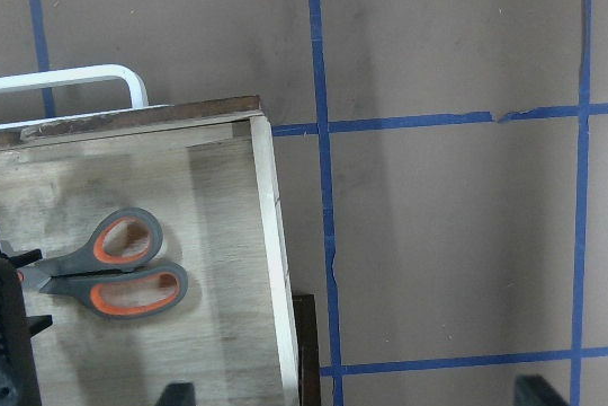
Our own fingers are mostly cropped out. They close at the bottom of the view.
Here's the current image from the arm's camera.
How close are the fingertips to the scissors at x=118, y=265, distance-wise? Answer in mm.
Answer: 258 millimeters away.
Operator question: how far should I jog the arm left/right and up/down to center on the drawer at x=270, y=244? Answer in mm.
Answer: Move 39 millimeters left and 13 millimeters up.
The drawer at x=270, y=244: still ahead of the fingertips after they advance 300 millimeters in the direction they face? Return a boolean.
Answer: False
